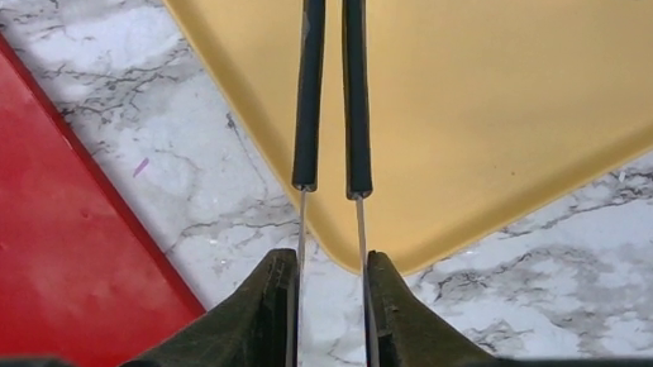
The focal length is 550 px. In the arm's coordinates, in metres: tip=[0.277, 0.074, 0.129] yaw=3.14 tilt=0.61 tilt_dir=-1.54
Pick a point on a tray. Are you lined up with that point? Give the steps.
Tray: pixel (571, 137)
Where the gripper would land, going straight down: (348, 170)
Error right in the picture: about 0.102 m
Error up in the picture: about 0.015 m
Picture right, in the arm's axes = (cos(yaw), sin(yaw)) = (cos(3.14), sin(3.14)) = (-1.000, 0.002)
Picture up, in the arm's axes = (-sin(yaw), cos(yaw)) = (-0.002, -1.000)
Move = error right * picture right + error up * picture up = 0.102 * (-1.000, 0.002) + 0.015 * (-0.002, -1.000) = (-0.102, -0.015) m
Target = tip + move = (0.277, 0.074) + (-0.102, -0.015) = (0.175, 0.059) m
Length of the move = sqrt((-0.102)^2 + (-0.015)^2) = 0.103 m
Lined up (within 0.02 m)? 0.103 >= 0.02, so no
